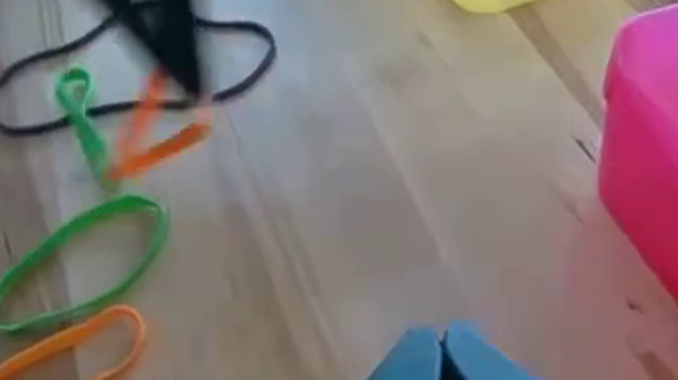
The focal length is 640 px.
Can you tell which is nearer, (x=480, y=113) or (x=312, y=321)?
(x=312, y=321)

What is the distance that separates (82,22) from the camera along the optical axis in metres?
0.345

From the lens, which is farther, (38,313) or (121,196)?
(121,196)

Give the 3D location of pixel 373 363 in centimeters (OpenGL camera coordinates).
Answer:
(1.2, -5.8, -21.3)

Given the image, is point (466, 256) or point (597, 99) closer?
point (466, 256)

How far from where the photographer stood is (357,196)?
0.257 meters

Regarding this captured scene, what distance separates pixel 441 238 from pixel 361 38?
4.79 inches

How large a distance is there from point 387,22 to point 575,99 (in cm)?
10.0

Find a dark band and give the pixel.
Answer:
[232,64]

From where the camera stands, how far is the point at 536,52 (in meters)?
0.300

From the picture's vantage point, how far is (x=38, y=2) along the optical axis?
0.360 m

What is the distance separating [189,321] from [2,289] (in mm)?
74

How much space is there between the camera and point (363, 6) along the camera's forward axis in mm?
333

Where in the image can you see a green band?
(76, 252)

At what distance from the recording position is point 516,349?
0.690 feet

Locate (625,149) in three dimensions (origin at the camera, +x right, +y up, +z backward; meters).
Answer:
(0.097, 0.014, -0.212)

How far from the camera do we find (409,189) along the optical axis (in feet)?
0.845

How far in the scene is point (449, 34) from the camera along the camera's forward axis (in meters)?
0.314
